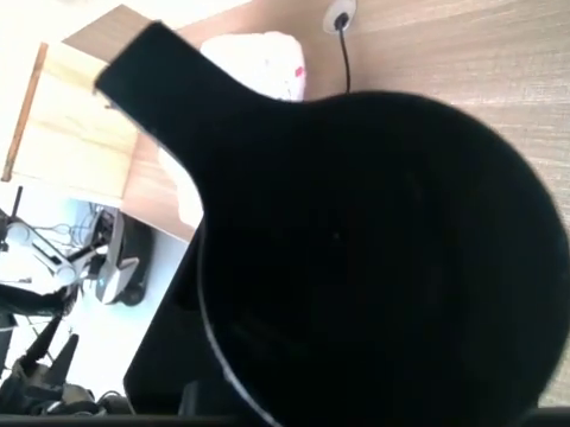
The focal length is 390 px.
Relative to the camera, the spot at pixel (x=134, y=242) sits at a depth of 2.243m.
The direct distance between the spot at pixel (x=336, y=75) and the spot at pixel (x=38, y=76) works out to 0.662m.
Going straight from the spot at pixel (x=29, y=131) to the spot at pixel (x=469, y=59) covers 0.866m.
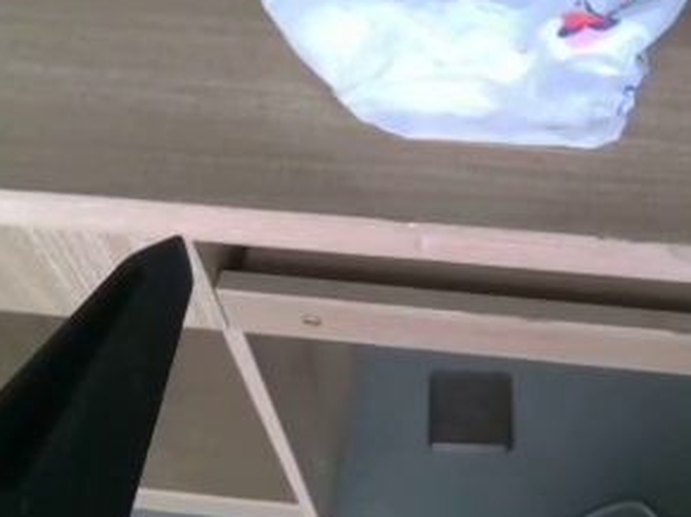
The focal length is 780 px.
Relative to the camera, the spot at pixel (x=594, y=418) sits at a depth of 1.034m.
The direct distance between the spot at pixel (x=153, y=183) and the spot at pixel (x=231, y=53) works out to 0.097m.
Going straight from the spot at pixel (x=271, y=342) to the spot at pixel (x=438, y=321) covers 0.194m.
